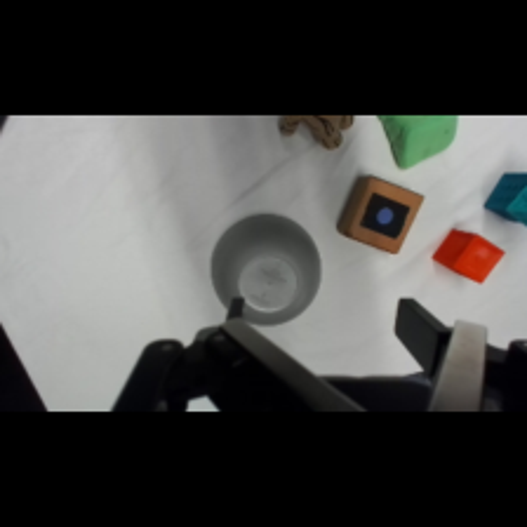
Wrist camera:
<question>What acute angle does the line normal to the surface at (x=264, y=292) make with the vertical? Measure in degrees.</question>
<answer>2°.</answer>
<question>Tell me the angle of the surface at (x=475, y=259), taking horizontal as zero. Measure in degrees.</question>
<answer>6°.</answer>
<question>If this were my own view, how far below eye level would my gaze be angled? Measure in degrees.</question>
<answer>75°.</answer>
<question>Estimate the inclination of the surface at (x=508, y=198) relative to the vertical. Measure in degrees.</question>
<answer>2°.</answer>
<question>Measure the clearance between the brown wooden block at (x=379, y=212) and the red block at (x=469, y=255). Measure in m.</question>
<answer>0.078 m.</answer>
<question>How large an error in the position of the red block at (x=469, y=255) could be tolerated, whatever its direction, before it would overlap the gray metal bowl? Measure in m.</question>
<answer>0.186 m.</answer>
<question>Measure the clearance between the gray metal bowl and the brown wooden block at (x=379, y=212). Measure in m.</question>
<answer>0.045 m.</answer>
